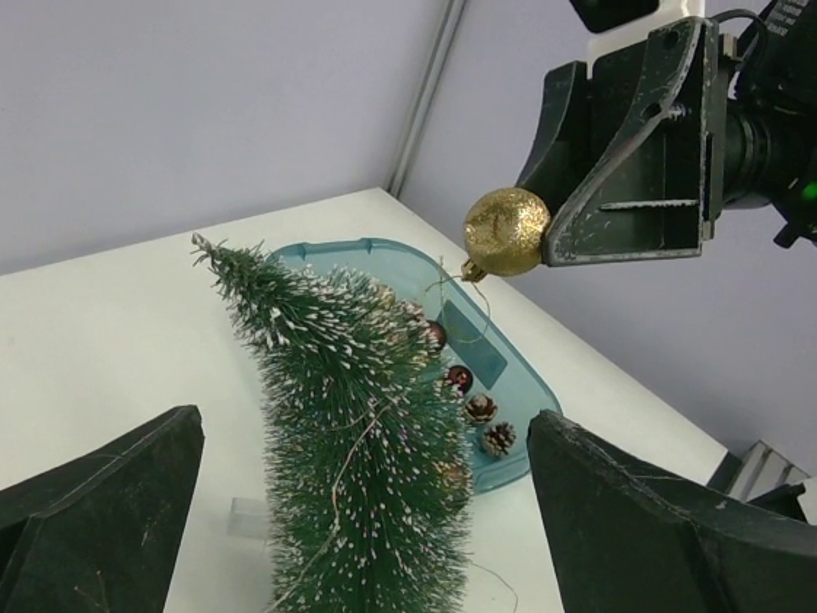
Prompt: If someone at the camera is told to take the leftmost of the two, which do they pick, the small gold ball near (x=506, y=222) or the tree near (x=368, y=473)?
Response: the tree

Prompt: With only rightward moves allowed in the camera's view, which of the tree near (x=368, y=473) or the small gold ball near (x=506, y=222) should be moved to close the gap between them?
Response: the tree

